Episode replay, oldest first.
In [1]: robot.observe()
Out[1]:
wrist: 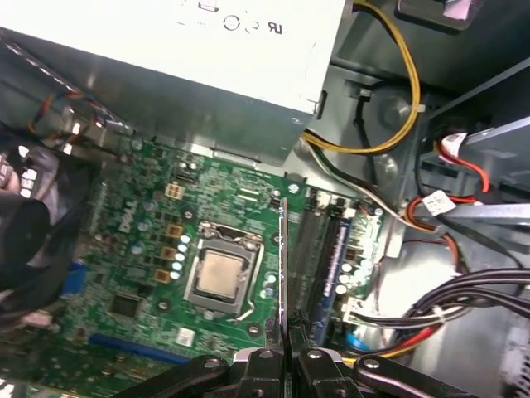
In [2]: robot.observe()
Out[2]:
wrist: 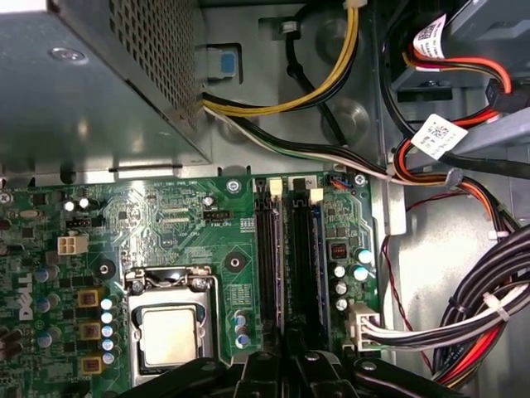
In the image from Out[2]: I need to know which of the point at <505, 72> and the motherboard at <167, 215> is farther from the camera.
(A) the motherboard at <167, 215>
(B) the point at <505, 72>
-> A
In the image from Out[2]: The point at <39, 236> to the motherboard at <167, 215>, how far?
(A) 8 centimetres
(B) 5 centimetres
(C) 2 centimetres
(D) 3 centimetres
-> A
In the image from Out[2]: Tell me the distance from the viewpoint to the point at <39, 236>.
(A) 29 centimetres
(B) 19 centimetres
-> B
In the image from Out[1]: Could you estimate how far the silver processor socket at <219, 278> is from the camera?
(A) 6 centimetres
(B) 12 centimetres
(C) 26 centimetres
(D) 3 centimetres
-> C
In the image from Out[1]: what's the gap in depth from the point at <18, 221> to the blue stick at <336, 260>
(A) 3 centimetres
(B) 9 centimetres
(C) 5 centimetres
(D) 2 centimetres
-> B
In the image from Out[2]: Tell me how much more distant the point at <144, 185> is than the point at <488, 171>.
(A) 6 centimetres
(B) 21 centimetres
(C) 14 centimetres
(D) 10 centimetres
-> A
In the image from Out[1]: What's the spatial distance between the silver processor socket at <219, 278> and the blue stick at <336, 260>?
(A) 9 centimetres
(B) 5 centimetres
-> A
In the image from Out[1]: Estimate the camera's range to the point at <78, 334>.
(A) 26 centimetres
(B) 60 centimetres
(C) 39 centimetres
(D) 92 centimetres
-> A
